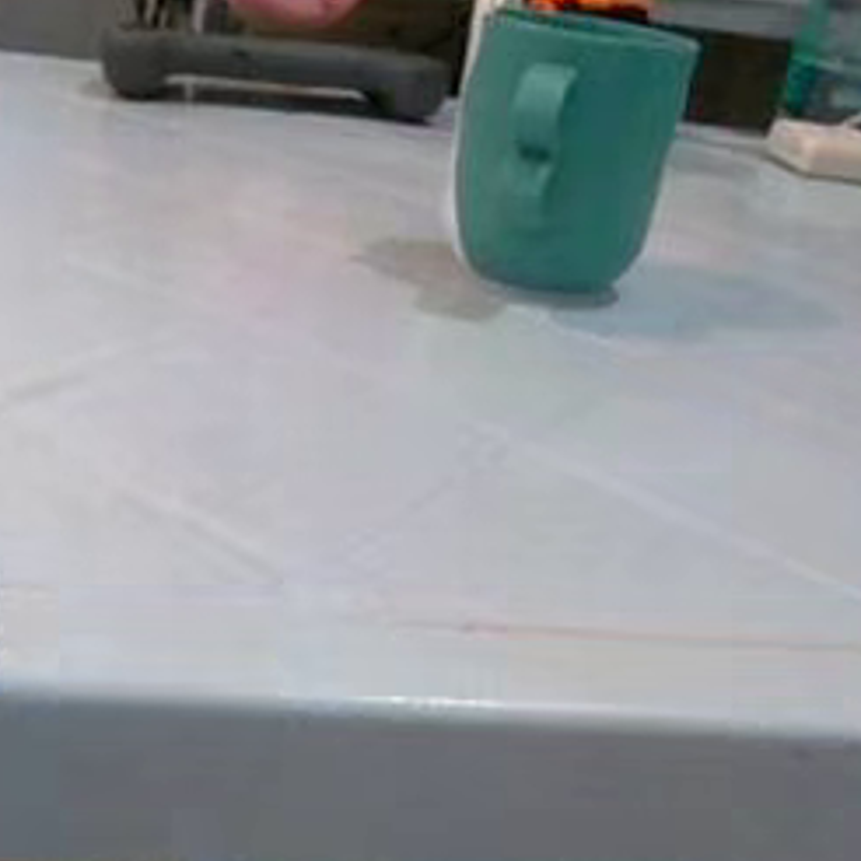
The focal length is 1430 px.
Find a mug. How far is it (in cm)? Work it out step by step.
Position in the image: (575, 99)
Edge pixels: (461, 124), (661, 177)
Apparent size = sqrt((661 - 461)^2 + (177 - 124)^2) = 207 px
Real size: about 7.4 cm
Distance = focal length * real size / apparent size = 1430 * 7.4 / 207 = 51.1 cm
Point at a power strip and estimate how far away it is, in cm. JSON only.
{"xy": [824, 152], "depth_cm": 85.9}
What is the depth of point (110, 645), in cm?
27.4
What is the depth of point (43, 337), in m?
0.425
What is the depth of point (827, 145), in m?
0.860
